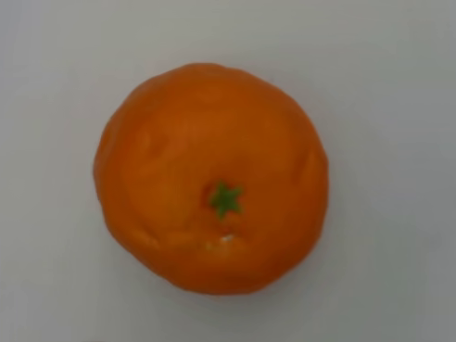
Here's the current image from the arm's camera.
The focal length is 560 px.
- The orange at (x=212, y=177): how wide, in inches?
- 2.7 inches.
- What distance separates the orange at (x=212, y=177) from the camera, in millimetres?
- 151 millimetres.
